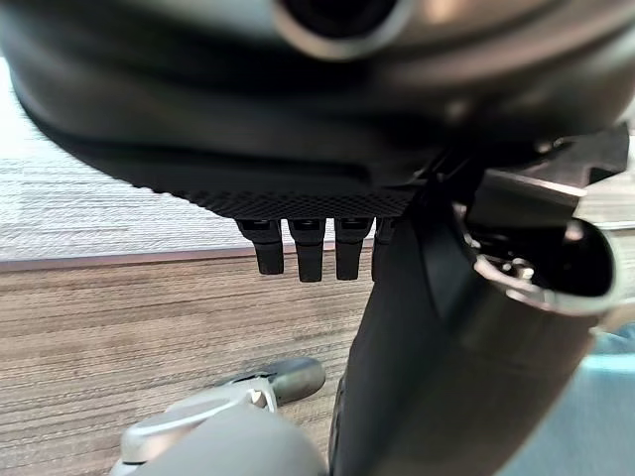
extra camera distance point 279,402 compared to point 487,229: 0.45 m
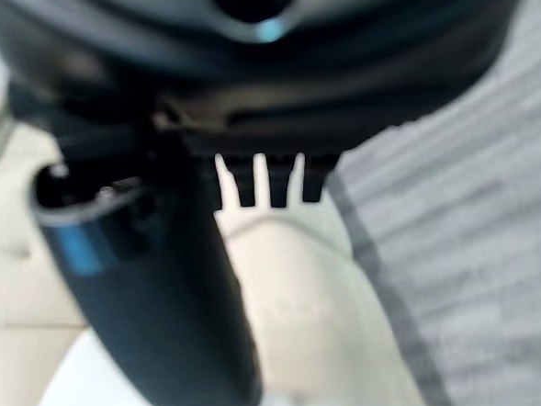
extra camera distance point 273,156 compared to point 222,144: 0.03 m
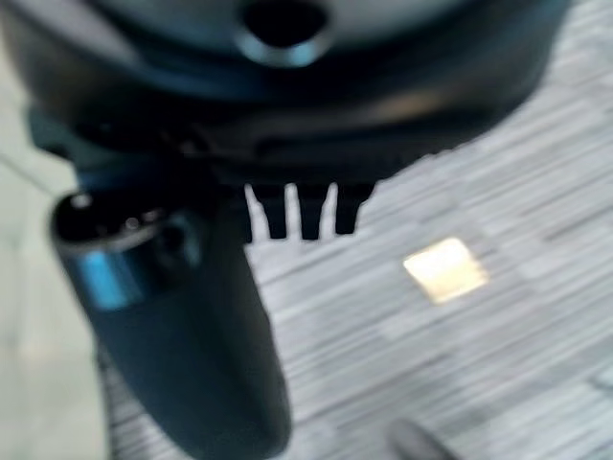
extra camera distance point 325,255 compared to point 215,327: 0.64 m
